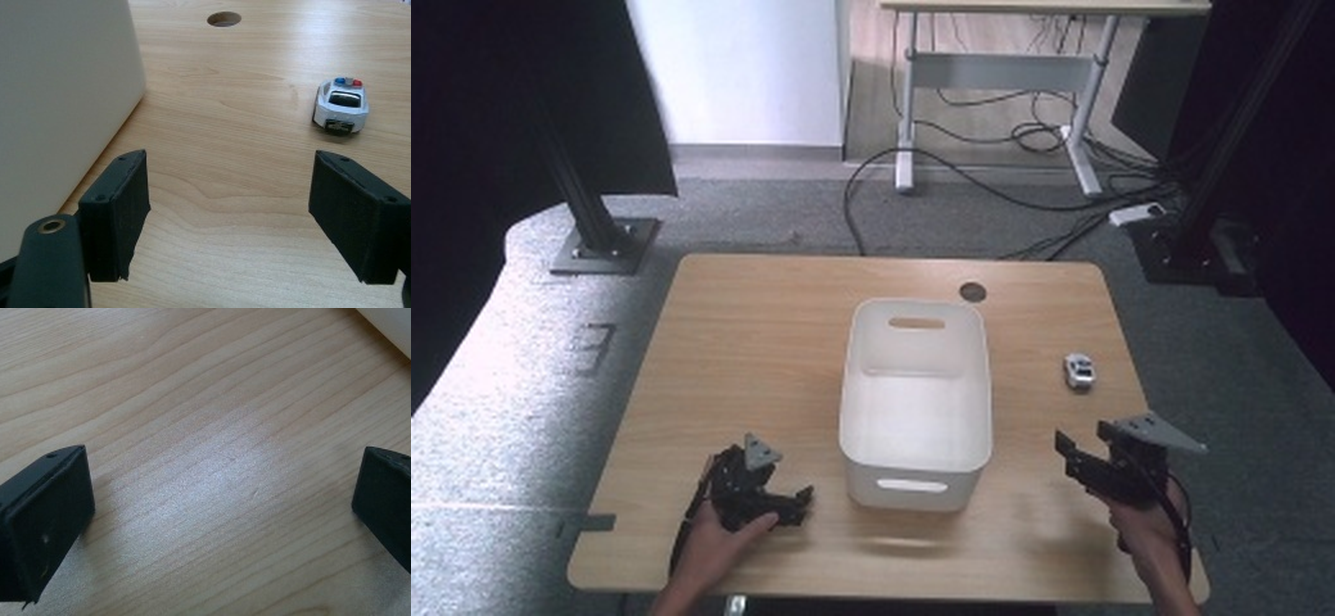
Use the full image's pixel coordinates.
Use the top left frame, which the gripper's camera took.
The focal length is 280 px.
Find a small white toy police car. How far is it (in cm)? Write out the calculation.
Pixel: (341, 107)
Endpoints: (338, 130), (344, 78)
Size in pixels = √((344 − 338)² + (130 − 78)²) = 52 px
True size ≈ 4.3 cm
Depth = focal length × true size ÷ size in pixels = 280 × 4.3 ÷ 52 = 23.2 cm
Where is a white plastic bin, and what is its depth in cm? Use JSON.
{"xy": [17, 116], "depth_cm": 15.7}
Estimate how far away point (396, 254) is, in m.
0.071
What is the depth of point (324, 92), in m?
0.241
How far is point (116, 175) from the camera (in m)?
0.083
